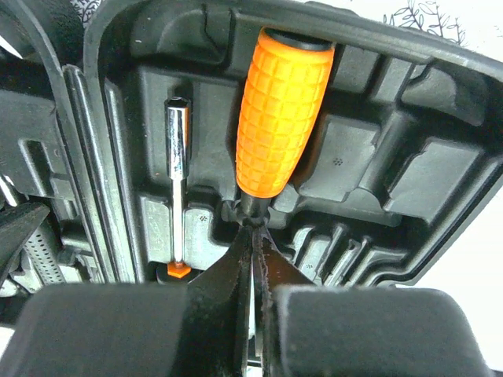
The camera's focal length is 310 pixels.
For the fingertips to be even with the screwdriver at column 177, row 106, the arm must advance 0.5 inches.
The orange handle at column 287, row 80 lies roughly 3.0 inches from the fingertips.
To center on the screwdriver at column 177, row 106, the arm must translate left.
